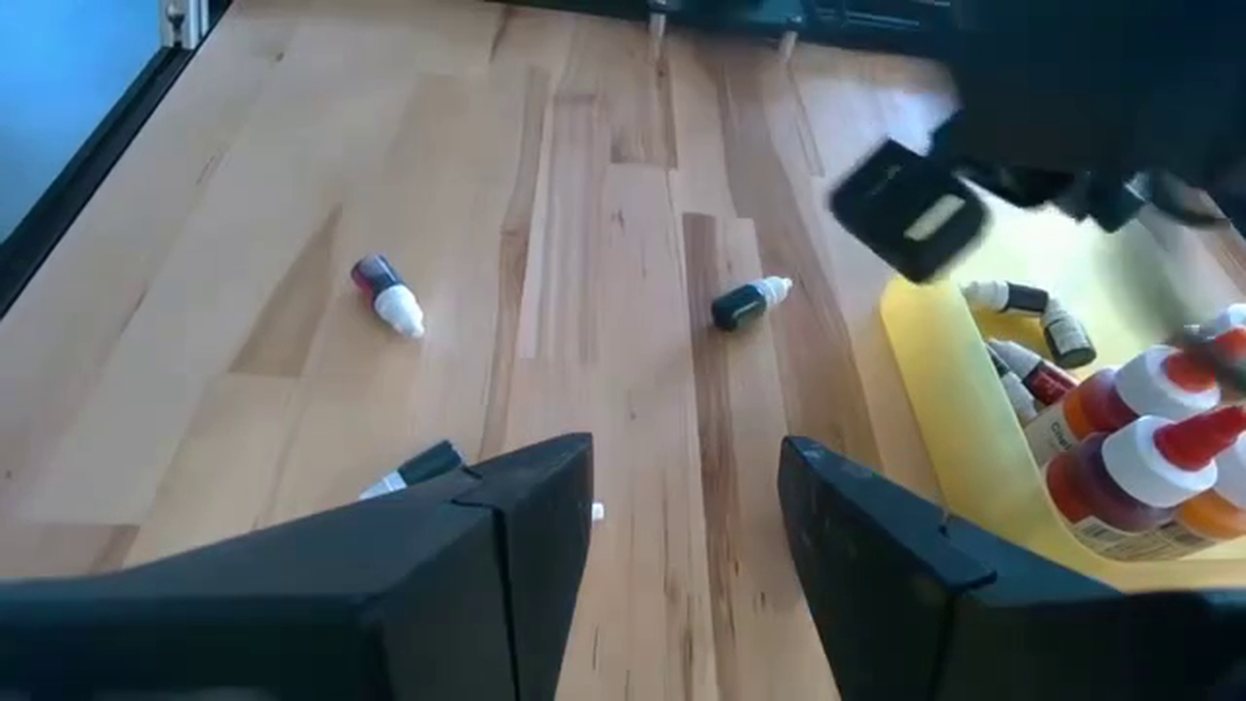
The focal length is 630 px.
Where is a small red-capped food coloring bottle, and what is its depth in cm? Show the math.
Location: (396, 304)
Edge pixels: (360, 259), (420, 336)
Size in pixels = sqrt((420 - 360)**2 + (336 - 259)**2) = 98 px
Actual size ~ 4.8 cm
Depth = focal length * actual size / size in pixels = 630 * 4.8 / 98 = 30.9 cm
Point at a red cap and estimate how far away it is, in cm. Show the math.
Location: (1200, 437)
Edge pixels: (1196, 415), (1210, 460)
Size in pixels = sqrt((1210 - 1196)**2 + (460 - 415)**2) = 47 px
Actual size ~ 1.4 cm
Depth = focal length * actual size / size in pixels = 630 * 1.4 / 47 = 18.8 cm
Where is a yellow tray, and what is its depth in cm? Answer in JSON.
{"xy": [1054, 254], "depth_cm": 40.6}
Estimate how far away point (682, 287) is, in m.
0.34
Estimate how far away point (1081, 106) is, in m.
0.13
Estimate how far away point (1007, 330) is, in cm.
35.8
